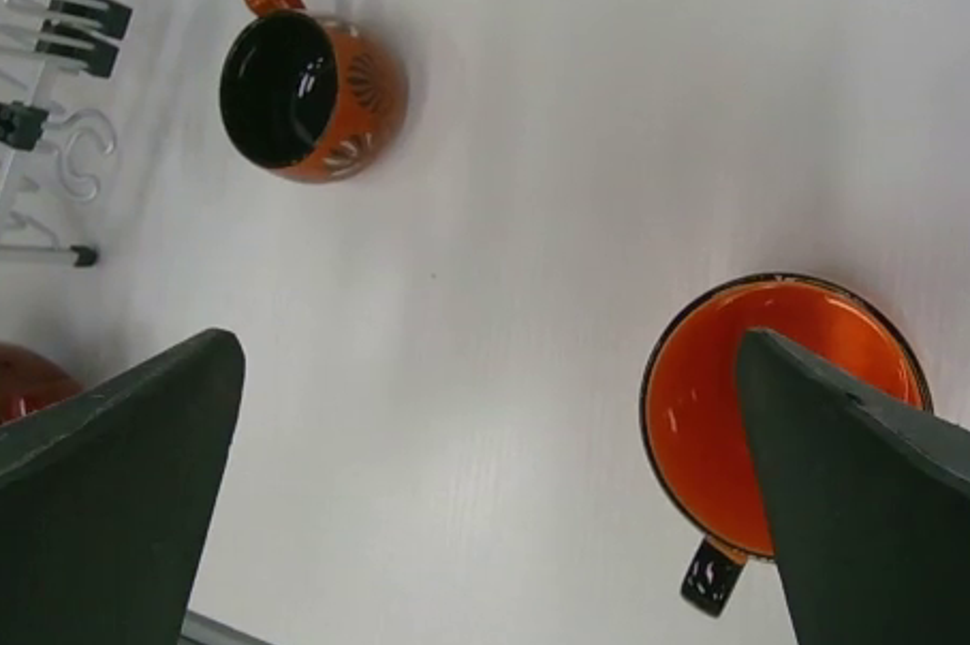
To bring the mug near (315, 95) to the middle of the view, should the viewport pan left or right?
Answer:
left
If the mug were slid straight up to the top edge of the photo, would it still be in the left half?
Answer:
yes
